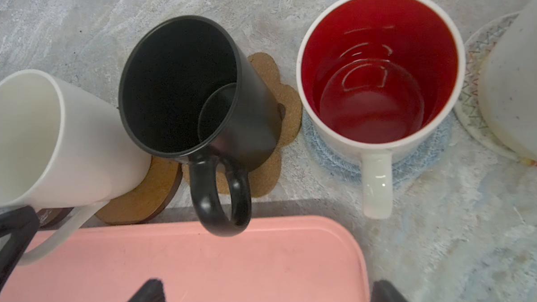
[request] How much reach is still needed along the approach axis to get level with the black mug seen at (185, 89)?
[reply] 6.5 in.
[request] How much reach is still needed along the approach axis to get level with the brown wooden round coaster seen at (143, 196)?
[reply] 6.0 in.
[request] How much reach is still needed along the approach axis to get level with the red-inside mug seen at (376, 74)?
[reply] 6.2 in.
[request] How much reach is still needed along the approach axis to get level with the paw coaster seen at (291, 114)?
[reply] 6.6 in.
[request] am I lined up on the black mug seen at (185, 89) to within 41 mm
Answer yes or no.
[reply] No.
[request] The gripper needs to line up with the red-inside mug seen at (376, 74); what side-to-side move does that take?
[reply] Right: 3.4 in.
